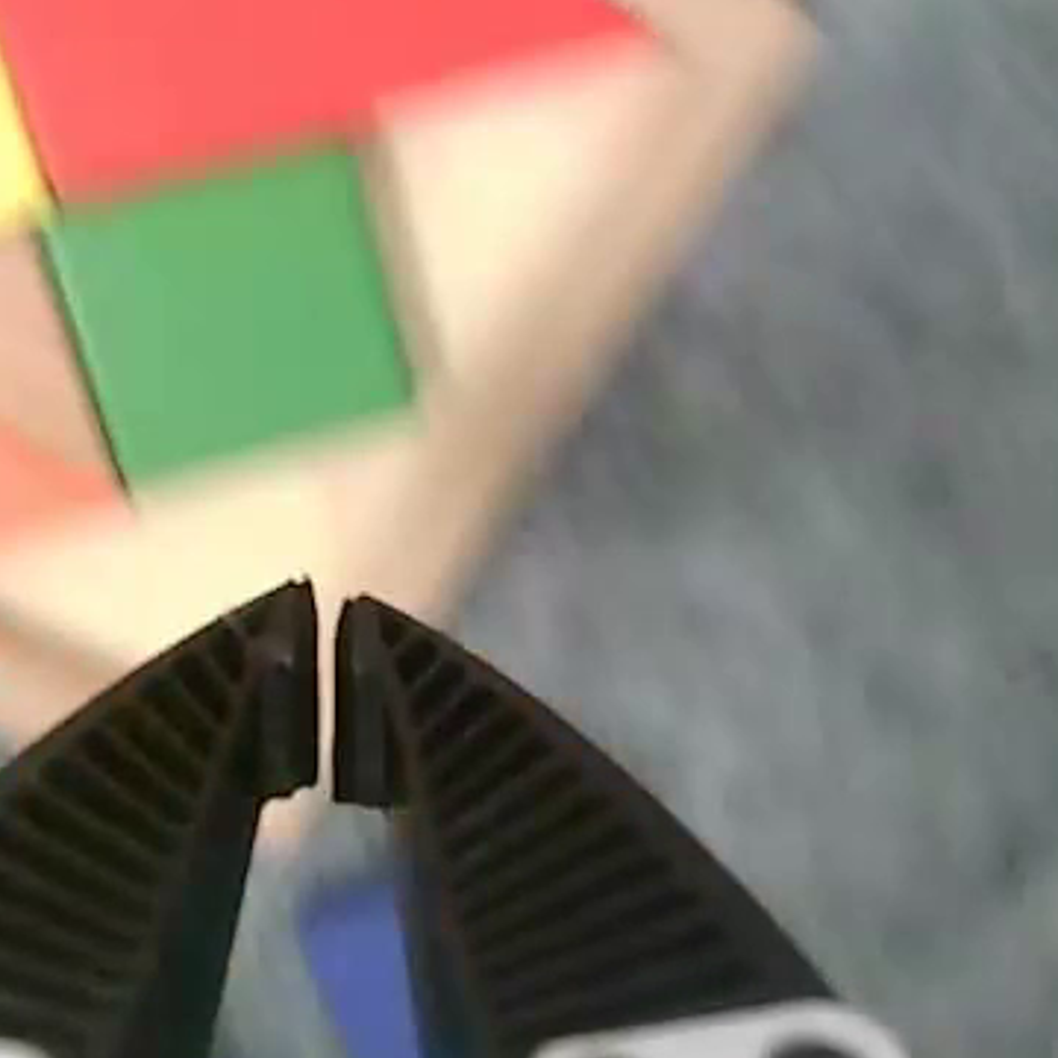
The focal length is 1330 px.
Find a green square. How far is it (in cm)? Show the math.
Location: (236, 307)
Edge pixels: (78, 353), (386, 278)
Apparent span = √((386 − 78)² + (353 − 278)²) = 317 px
Physical span ≈ 3.6 cm
Distance from the camera = focal length × physical span ÷ apparent span = 1330 × 3.6 ÷ 317 = 15.1 cm
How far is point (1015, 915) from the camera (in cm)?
18.5
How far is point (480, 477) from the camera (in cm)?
16.0
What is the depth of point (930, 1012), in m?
0.189
